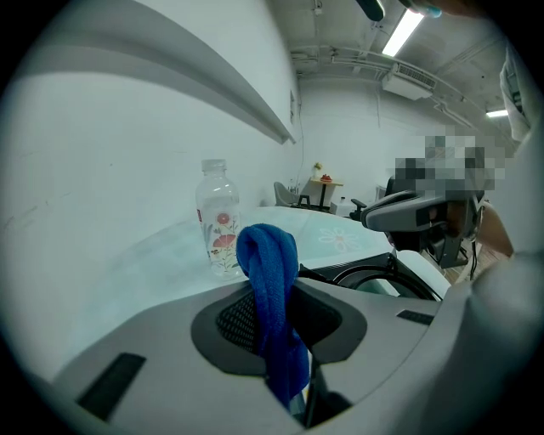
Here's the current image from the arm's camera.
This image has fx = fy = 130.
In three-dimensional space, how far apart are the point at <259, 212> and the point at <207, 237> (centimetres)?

42.0 cm

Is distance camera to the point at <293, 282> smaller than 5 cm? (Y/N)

N

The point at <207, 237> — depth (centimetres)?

20.6 cm

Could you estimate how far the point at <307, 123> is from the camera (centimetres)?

233.2 cm

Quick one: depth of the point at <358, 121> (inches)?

79.2 in

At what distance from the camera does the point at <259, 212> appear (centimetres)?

61.9 cm

